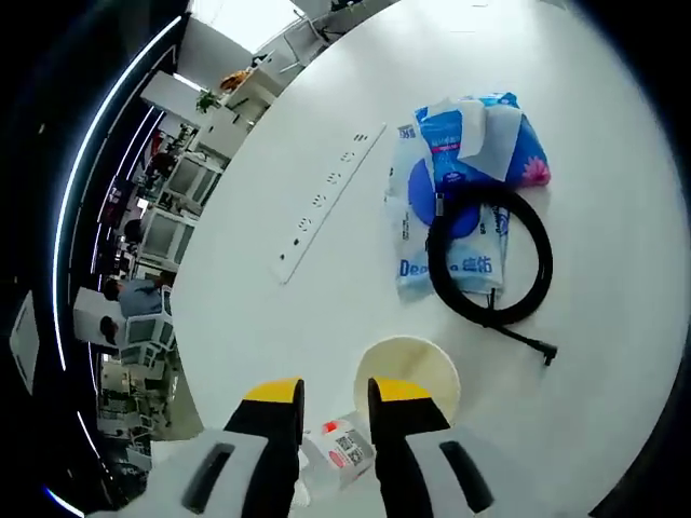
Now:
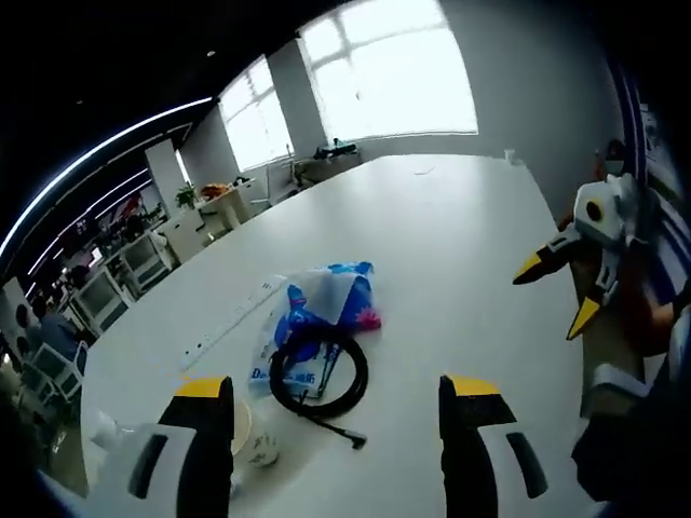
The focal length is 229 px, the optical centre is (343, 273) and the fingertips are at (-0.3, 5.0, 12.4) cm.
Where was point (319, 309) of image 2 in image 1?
[479, 160]
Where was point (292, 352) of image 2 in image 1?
[448, 226]
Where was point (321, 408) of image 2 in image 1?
[510, 311]
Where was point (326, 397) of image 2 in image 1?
[510, 291]
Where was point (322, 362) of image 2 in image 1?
[495, 238]
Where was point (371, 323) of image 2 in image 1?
[539, 178]
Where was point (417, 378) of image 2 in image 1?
[606, 251]
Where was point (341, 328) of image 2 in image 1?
[507, 186]
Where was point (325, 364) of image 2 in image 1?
[499, 241]
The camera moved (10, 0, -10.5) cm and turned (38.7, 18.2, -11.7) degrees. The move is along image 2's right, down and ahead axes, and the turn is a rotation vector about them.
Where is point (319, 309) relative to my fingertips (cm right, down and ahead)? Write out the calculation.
Match in image 1: (479, 160)
Lens distortion: too large to triangulate
Estimated depth ≈ 31.3 cm
Right of the camera = (x - centre x) * depth / focal length = (319 - 343) * 31.3 / 229 = -3.3 cm
Down from the camera = (y - centre y) * depth / focal length = (309 - 273) * 31.3 / 229 = 4.9 cm
Offset = (right, down, depth) - fingertips = (-3.3, 4.9, 31.3) - (-0.3, 5.0, 12.4) = (-3.0, -0.1, 18.9) cm
Between the fingers? no
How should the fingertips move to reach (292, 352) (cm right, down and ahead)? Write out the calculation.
Match in image 1: (448, 226)
Lens distortion: too large to triangulate
Estimated depth ≈ 30.3 cm
Right of the camera ≈ -7.2 cm
Down from the camera ≈ 11.0 cm
Offset = (right, down, depth) - fingertips = (-7.2, 11.0, 30.3) - (-0.3, 5.0, 12.4) = (-6.9, 6.0, 17.9) cm
Between the fingers? no
